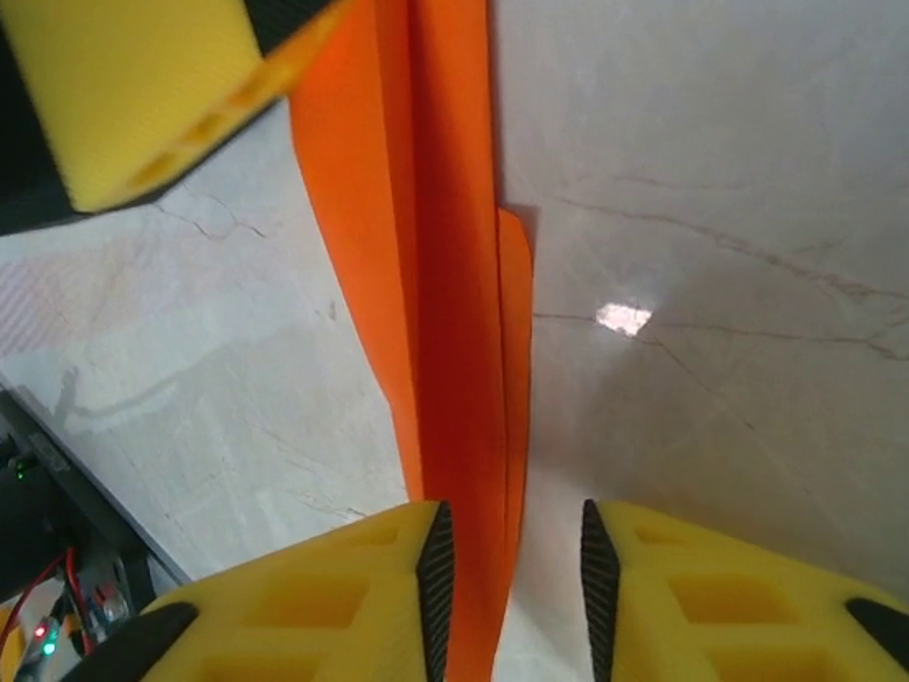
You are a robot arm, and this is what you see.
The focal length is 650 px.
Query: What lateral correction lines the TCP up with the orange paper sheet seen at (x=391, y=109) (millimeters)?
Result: 19 millimeters to the left to line up with the orange paper sheet seen at (x=391, y=109).
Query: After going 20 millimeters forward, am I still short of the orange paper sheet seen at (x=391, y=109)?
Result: Yes
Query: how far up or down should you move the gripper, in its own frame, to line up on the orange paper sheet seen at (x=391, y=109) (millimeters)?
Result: It's 54 millimeters up.
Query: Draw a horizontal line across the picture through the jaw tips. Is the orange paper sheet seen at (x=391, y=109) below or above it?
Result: The orange paper sheet seen at (x=391, y=109) appears above the jaw tips in the picture.
